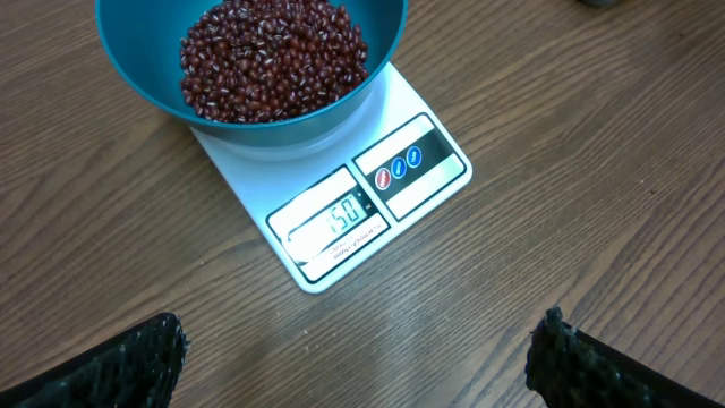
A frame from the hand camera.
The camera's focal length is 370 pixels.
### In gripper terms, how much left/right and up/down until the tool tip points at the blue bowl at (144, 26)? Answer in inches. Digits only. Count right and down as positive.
(-5.2, -2.8)

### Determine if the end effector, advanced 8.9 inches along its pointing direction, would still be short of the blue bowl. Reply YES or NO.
NO

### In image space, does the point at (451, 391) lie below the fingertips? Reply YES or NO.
YES

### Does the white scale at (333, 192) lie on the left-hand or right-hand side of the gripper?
left

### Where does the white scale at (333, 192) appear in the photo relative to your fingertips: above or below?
above

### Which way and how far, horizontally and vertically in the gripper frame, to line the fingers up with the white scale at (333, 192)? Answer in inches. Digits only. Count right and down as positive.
(-0.8, 1.3)

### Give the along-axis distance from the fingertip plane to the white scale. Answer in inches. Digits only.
6.4

